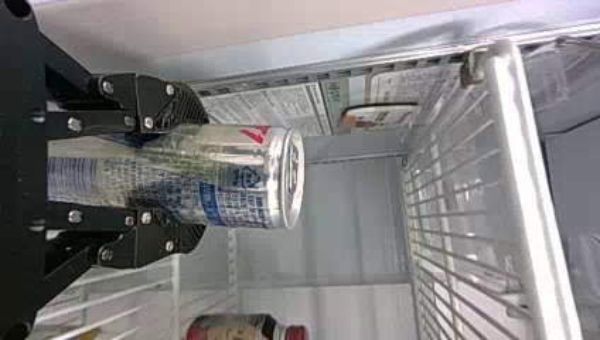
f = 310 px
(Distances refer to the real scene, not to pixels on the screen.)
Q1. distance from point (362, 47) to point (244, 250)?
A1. approx. 0.41 metres

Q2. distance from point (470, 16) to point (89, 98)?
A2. approx. 0.18 metres

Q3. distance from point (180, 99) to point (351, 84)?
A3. approx. 0.12 metres

